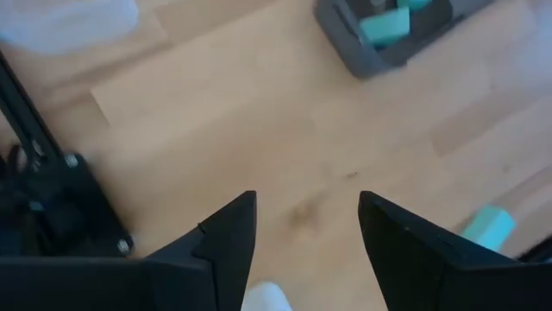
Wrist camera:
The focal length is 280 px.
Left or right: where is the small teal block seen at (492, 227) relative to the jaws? My answer: right.
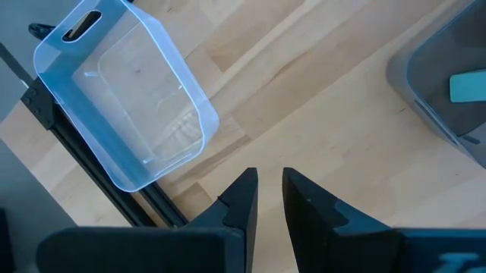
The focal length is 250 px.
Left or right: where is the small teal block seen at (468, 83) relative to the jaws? My answer: right.
